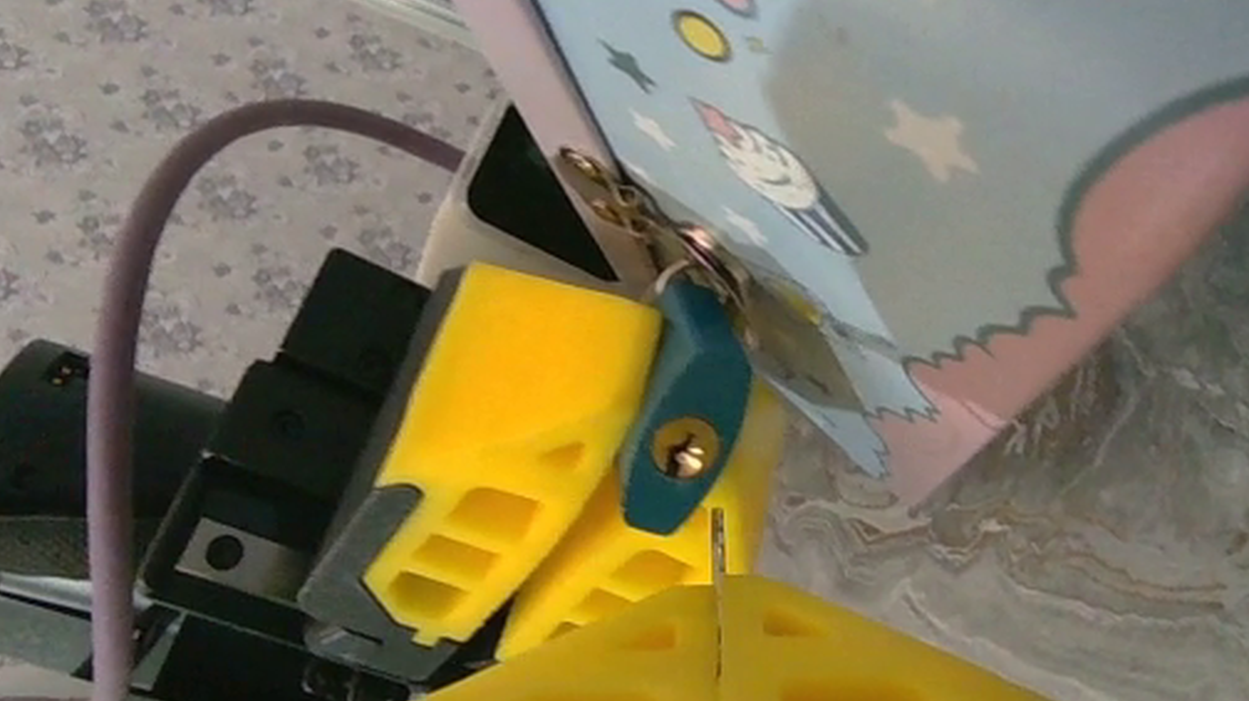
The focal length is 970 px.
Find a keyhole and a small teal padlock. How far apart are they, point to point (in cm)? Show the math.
Keyhole: at (692, 452), depth ~ 11.8 cm
Small teal padlock: at (685, 390), depth ~ 11.6 cm
Offset across the image ~ 0.8 cm
Depth offset = 11.8 - 11.6 = 0.2 cm
Total distance = sqrt(offset across the image**2 + depth offset**2) = sqrt(0.8**2 + 0.2**2) = 0.8 cm
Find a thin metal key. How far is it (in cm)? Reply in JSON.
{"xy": [717, 548], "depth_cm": 12.1}
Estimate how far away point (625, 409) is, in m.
0.120
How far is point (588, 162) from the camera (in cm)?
12.1
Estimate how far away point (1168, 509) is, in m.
0.200
